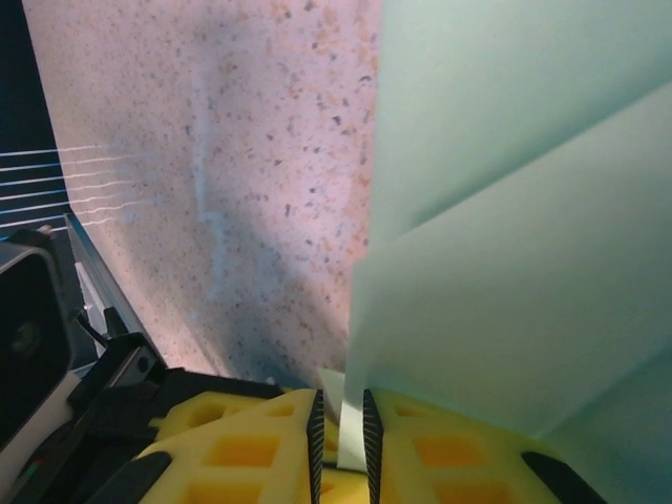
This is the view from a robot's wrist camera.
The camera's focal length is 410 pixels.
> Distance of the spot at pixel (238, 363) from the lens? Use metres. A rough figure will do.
0.19 metres
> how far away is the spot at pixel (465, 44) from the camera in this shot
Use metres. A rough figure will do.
0.06 metres
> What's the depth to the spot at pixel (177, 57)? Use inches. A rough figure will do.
6 inches
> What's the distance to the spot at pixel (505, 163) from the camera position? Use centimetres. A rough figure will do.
6 centimetres
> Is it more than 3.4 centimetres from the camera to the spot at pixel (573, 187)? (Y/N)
Y
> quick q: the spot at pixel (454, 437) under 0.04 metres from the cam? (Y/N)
N
